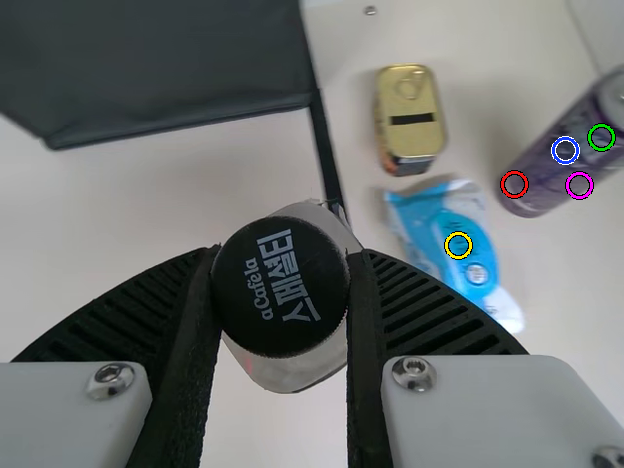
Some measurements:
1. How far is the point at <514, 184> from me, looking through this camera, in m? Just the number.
0.348
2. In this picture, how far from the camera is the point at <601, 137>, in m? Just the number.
0.243
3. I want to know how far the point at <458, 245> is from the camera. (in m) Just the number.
0.304
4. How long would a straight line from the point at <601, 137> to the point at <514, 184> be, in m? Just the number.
0.106
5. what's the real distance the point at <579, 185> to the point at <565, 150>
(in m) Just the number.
0.038
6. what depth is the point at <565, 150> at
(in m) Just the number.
0.273
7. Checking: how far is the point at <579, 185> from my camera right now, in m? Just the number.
0.292
